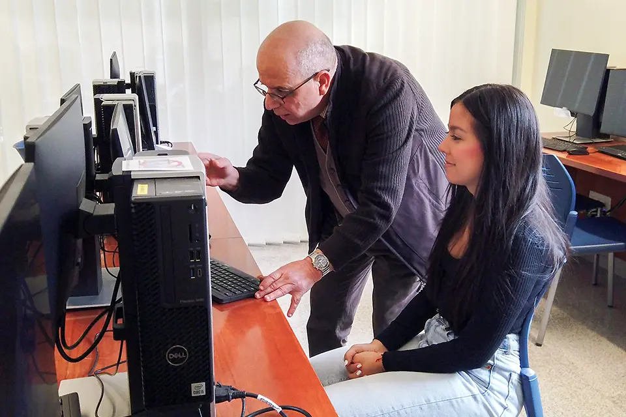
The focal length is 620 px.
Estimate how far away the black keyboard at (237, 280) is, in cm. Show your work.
Edges: (210, 281), (260, 281)
Real size ≈ 11.9 cm
Apparent size = 260 − 210 = 50 px
Depth = focal length × real size / apparent size = 620 × 11.9 / 50 = 147.6 cm
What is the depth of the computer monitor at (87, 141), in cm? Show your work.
Edges: (66, 92), (96, 199)
Real size ≈ 23.9 cm
Apparent size = √((96 − 66)² + (199 − 92)²) = 111 px
Depth = focal length × real size / apparent size = 620 × 23.9 / 111 = 133.5 cm
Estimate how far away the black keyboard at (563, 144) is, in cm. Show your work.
Edges: (544, 137), (585, 147)
Real size ≈ 21.8 cm
Apparent size = √((585 − 544)² + (147 − 137)²) = 42 px
Depth = focal length × real size / apparent size = 620 × 21.8 / 42 = 321.8 cm
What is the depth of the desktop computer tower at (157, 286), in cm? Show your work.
Edges: (157, 155), (173, 416)
Real size ≈ 36.3 cm
Apparent size = √((173 − 157)² + (416 − 155)²) = 261 px
Depth = focal length × real size / apparent size = 620 × 36.3 / 261 = 86.2 cm
